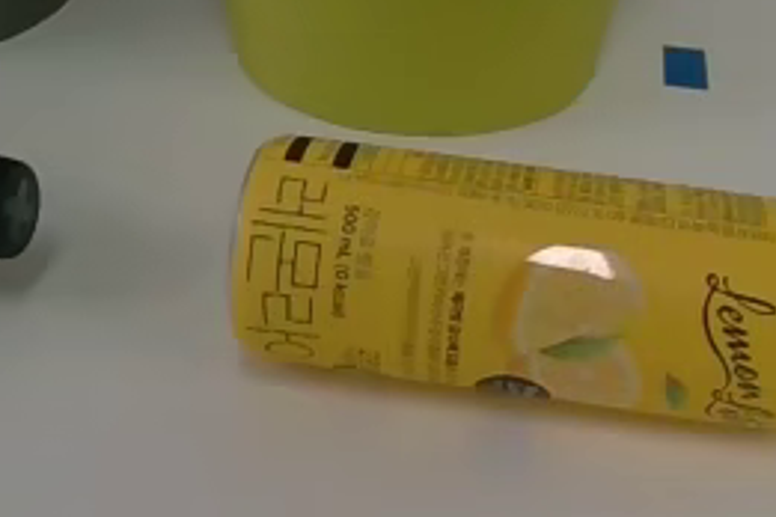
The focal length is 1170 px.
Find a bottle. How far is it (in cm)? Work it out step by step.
Position in the image: (340, 257)
Edge pixels: (604, 406), (635, 182)
Size in the image = √((635 − 604)² + (406 − 182)²) = 226 px
True size ≈ 6.0 cm
Distance = focal length × true size / size in the image = 1170 × 6.0 / 226 = 31.1 cm
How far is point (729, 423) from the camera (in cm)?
31.8
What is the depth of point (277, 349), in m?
0.321
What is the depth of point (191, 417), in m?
0.326
